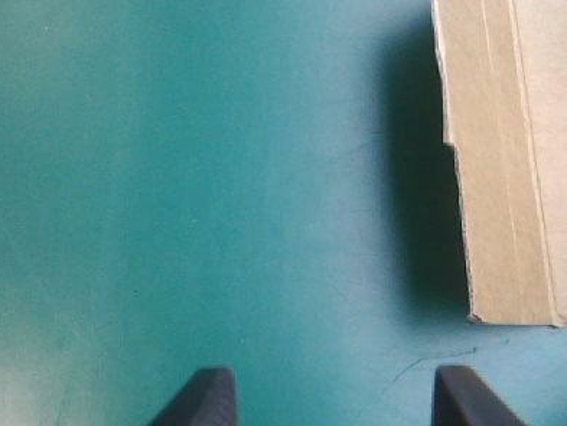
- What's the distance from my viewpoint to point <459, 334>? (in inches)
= 11.9
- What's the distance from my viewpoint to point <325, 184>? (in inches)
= 12.5
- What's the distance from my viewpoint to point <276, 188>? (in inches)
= 12.5
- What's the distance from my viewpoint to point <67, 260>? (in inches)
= 12.3
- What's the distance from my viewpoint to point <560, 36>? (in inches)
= 12.8
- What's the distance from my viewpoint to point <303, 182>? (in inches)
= 12.5
